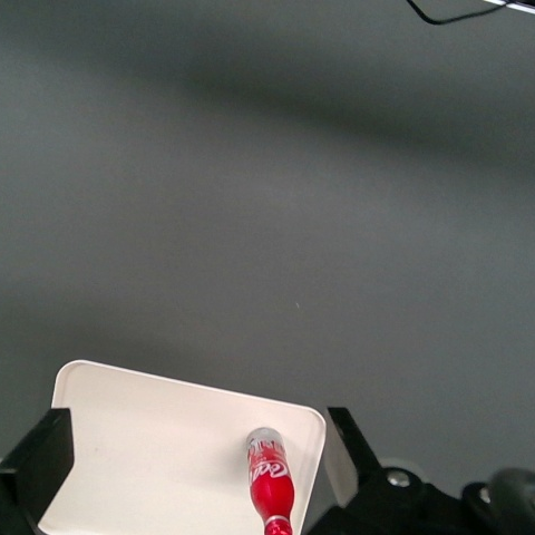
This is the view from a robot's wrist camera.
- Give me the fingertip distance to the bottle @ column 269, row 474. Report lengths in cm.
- 37.7 cm.
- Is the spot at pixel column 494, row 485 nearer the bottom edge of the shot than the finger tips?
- Yes.
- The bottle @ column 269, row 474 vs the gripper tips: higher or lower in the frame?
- Lower.
